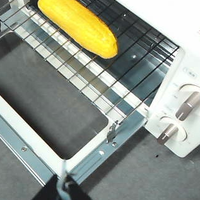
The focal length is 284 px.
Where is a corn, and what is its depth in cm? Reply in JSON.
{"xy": [77, 21], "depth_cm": 35.8}
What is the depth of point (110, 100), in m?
0.41
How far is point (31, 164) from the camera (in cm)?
38.7
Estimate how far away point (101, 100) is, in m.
0.42
